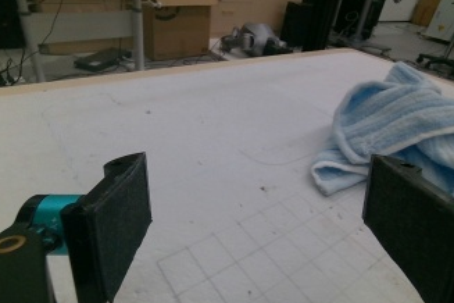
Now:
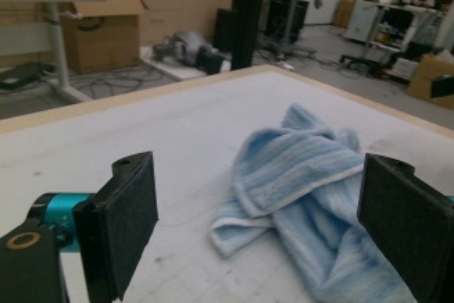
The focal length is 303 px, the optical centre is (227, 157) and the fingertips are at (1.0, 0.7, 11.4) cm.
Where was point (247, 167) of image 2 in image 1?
[347, 119]
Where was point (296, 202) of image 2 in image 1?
[401, 152]
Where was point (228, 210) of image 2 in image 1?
[328, 156]
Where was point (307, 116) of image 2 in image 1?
[413, 74]
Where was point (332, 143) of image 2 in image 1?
[444, 98]
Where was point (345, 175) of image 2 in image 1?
out of view
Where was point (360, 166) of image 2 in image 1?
out of view
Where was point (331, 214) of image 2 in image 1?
[440, 166]
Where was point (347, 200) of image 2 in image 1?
out of view
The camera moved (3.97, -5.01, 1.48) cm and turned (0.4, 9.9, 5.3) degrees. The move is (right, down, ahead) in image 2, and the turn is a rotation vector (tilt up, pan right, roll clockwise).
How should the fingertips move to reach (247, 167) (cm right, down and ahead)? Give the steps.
Same point in image 1: (347, 119)
Lens distortion: small
With the camera's turn undone = (347, 119) rotated by (-0.4, -9.9, -5.3) degrees = (286, 115)
Parallax in y = 115 − 167 = -52 px
Pixels from centre = 115 − 157 = -42 px
Depth = (focal length × move down − pixels from centre × move ahead) / parallax = (303 × (-5.01) − (-42) × 1.48) / (-52) = (-1518.03 − (-62.16)) / (-52) = -1455.87 / (-52) = 28.0 cm
Right of the camera = (x − centre x) × depth / focal length = (247 − 227) × 28.0 / 303 = 1.8 cm
Down from the camera = (y − centre y) × depth / focal length = (167 − 157) × 28.0 / 303 = 0.9 cm
Offset = (right, down, depth) − fingertips = (1.8, 0.9, 28.0) − (1.0, 0.7, 11.4) = (0.8, 0.2, 16.6) cm
Between the fingers? no
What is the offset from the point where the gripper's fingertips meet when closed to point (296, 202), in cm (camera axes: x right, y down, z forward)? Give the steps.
Same point in image 1: (401, 152)
Lens distortion: small
With the camera's turn undone = (401, 152) rotated by (-0.4, -9.9, -5.3) degrees = (336, 142)
Parallax in y = 142 − 202 = -60 px
Pixels from centre = 142 − 157 = -15 px
Depth = (focal length × move down − pixels from centre × move ahead) / parallax = (303 × (-5.01) − (-15) × 1.48) / (-60) = (-1518.03 − (-22.2)) / (-60) = -1495.83 / (-60) = 24.9 cm
Right of the camera = (x − centre x) × depth / focal length = (296 − 227) × 24.9 / 303 = 5.7 cm
Down from the camera = (y − centre y) × depth / focal length = (202 − 157) × 24.9 / 303 = 3.7 cm
Offset = (right, down, depth) − fingertips = (5.7, 3.7, 24.9) − (1.0, 0.7, 11.4) = (4.7, 3.0, 13.5) cm
Between the fingers? no
